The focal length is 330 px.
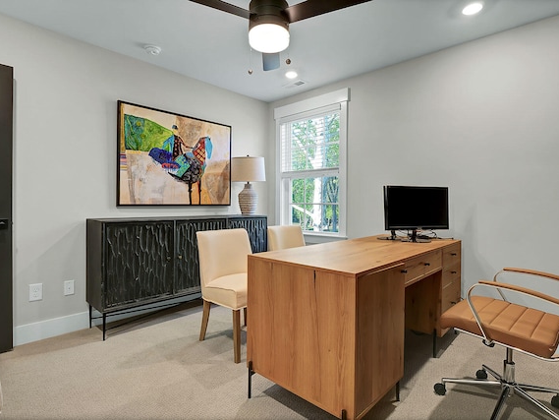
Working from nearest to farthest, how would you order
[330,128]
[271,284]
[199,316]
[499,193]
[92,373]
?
[271,284], [92,373], [499,193], [199,316], [330,128]

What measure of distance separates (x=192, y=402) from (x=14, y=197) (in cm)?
207

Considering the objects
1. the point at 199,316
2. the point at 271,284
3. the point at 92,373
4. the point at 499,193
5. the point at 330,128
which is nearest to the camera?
the point at 271,284

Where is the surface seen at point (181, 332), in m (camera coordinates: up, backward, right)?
(-1.05, -2.82, -0.84)

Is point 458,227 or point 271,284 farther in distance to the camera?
point 458,227

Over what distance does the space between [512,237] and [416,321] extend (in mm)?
1041

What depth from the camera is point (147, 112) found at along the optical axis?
3.25m

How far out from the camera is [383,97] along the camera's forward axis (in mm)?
3337

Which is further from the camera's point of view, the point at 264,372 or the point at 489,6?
the point at 489,6

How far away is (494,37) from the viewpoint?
8.65ft

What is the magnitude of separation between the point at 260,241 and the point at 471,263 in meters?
2.11

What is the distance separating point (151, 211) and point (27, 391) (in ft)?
5.77

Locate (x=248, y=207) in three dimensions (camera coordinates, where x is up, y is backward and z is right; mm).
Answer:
(35, -3785, -359)

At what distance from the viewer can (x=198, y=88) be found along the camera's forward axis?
370 cm

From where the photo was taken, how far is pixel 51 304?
2.77 metres

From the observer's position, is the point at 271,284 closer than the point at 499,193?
Yes

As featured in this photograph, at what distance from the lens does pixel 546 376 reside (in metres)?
2.05

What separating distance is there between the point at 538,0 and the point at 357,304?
98.4 inches

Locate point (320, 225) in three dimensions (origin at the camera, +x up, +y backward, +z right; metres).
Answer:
(-0.19, -3.98, 0.51)

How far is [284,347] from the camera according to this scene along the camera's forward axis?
1.69m

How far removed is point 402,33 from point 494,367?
261 cm

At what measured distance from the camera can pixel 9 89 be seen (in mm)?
2457

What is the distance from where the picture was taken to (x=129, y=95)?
317cm
